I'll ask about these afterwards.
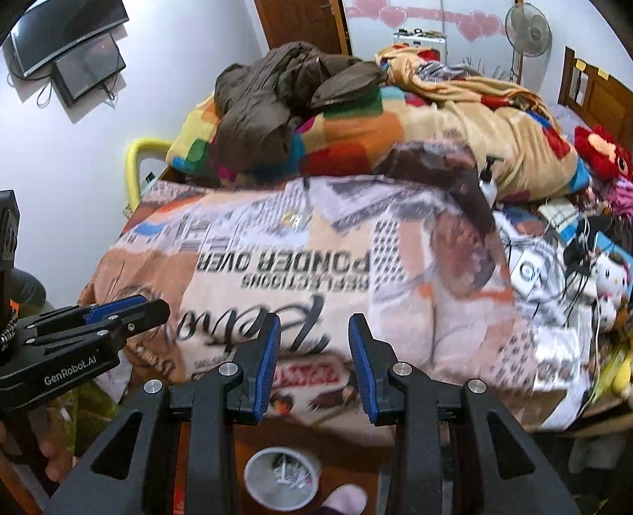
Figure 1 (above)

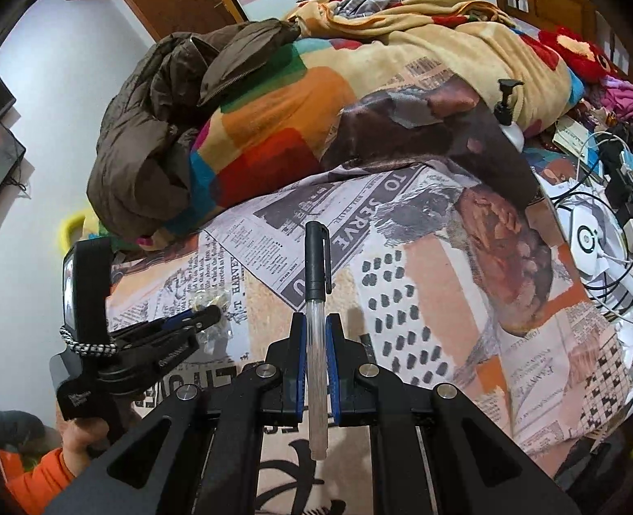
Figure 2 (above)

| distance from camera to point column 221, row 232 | 30 cm. |
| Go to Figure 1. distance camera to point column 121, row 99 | 86 cm. |
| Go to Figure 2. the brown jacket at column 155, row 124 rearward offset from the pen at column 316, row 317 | 14 cm. |
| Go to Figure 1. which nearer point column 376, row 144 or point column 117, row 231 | Point column 376, row 144. |
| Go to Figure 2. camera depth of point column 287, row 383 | 7 cm. |
